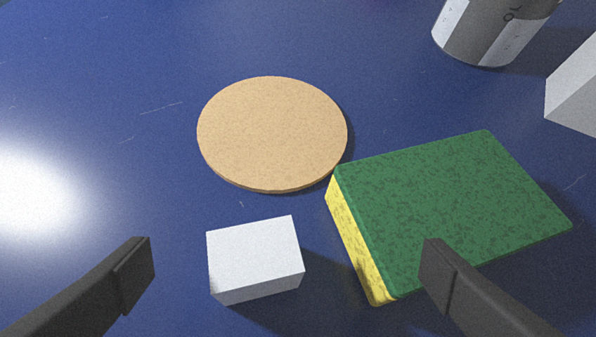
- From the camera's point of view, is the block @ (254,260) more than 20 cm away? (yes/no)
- No
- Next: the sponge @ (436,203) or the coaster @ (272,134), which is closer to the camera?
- The sponge
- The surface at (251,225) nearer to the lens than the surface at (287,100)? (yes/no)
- Yes
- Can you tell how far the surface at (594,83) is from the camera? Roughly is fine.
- Around 17 cm
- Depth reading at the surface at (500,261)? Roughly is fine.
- Around 14 cm
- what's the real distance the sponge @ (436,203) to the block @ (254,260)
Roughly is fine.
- Around 8 cm
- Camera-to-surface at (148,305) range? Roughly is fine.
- Around 12 cm
